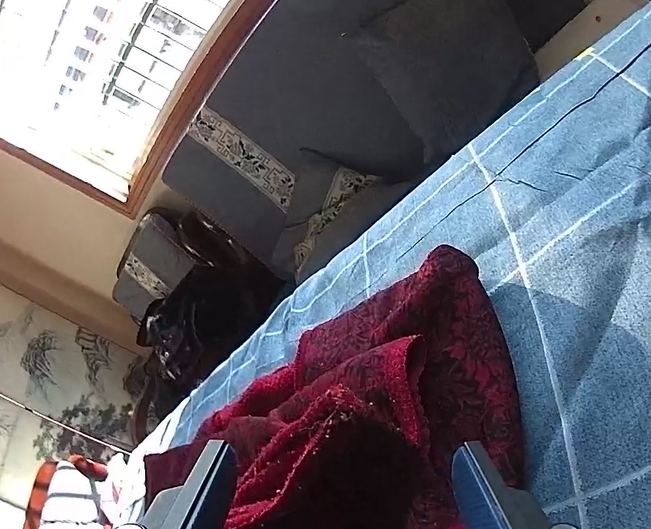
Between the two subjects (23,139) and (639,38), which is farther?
(23,139)

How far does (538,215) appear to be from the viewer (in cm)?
22.6

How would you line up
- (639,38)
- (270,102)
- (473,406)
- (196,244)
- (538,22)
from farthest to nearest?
(196,244), (270,102), (538,22), (639,38), (473,406)

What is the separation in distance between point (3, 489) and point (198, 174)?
5.666 feet

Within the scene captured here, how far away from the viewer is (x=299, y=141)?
1.155 m

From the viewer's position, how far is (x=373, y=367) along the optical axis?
197 millimetres

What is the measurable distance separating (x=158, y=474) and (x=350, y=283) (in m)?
0.289

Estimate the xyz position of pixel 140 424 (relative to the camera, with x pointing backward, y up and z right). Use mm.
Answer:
(-1531, -607, -740)

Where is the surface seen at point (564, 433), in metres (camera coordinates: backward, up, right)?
(-0.146, -0.064, 0.096)

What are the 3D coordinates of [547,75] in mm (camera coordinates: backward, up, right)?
(-759, 409, 444)

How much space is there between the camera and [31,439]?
1.623 metres

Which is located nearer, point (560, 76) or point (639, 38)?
point (639, 38)

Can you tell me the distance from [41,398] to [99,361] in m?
0.364

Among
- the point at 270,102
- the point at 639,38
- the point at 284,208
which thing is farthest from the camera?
the point at 284,208

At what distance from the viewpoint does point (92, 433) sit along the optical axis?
180.7cm

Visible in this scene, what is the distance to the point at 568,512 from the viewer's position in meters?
0.124

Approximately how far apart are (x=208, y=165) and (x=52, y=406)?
1436 millimetres

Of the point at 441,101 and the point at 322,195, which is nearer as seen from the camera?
the point at 441,101

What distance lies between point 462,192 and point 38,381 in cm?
216.0

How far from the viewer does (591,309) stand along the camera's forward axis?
0.545ft

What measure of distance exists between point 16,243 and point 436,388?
2.316 meters

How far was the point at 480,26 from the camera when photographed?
0.769 m

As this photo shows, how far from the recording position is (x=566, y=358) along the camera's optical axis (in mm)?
164
